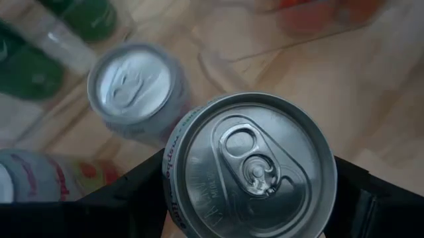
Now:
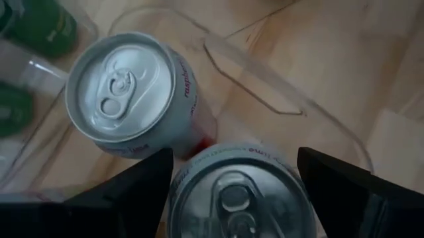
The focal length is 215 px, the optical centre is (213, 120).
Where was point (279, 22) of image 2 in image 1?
[292, 55]
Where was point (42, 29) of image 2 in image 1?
[90, 16]
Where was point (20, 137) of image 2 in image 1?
[44, 104]
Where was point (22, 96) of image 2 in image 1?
[56, 69]
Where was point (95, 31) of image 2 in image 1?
[131, 24]
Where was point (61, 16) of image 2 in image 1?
[107, 9]
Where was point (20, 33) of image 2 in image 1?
[72, 16]
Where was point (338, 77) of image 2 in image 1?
[332, 113]
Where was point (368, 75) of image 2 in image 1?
[358, 117]
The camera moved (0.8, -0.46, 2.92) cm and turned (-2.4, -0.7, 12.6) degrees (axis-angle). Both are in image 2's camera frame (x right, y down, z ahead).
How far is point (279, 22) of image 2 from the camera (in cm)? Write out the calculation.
In image 1: (292, 55)
Lens distortion: small
Corrected for the turn = (292, 55) rotated by (2.4, 0.7, -12.6) degrees = (279, 28)
Parallax in y = 28 − 22 = 6 px, too small to triangulate
Depth by eye ≈ 23.6 cm
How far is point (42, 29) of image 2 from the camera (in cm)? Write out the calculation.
In image 1: (90, 16)
Lens distortion: small
Corrected for the turn = (90, 16) rotated by (2.4, 0.7, -12.6) degrees = (70, 35)
Parallax in x = 70 − 42 = 28 px
Pixels from centre = 70 − 213 = -143 px
Depth = (focal length × move right − pixels from centre × move ahead) / parallax = (215 × 0.8 − (-143) × 2.92) / 28 = (172 − (-417.56)) / 28 = 589.56 / 28 = 21.1 cm
